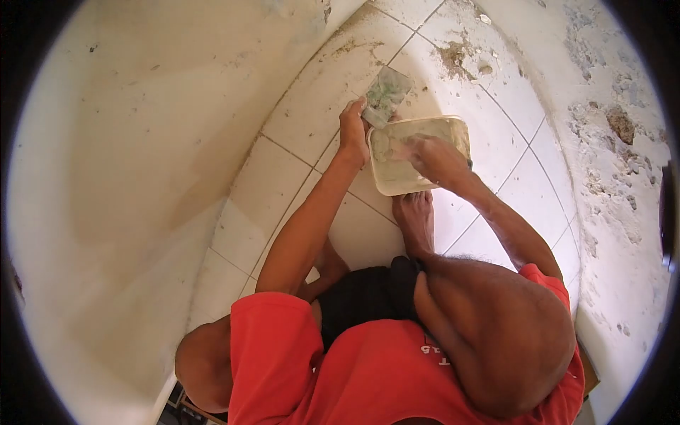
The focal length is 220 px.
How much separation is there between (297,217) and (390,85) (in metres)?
0.265

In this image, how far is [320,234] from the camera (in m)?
0.317

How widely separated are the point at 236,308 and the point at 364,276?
29.1cm

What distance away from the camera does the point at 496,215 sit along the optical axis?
0.872 ft

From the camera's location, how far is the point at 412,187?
0.417 m

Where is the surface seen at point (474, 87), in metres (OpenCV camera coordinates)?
(0.301, -0.297, 0.370)

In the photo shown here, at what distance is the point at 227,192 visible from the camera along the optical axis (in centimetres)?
52.0

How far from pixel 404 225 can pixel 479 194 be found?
0.694 ft

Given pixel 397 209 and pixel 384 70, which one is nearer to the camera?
pixel 384 70

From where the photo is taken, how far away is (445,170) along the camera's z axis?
302mm

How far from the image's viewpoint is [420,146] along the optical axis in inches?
12.58

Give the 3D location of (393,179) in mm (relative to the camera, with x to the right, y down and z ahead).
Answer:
(109, -81, 465)

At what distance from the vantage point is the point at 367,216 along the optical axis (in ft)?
1.723

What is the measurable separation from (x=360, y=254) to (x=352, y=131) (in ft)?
1.066

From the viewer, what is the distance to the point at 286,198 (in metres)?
0.518

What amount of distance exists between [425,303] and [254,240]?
0.473 meters

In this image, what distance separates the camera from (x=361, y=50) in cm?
36.8

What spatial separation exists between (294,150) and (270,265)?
0.286 m

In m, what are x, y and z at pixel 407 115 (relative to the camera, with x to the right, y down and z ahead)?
(0.138, -0.217, 0.420)
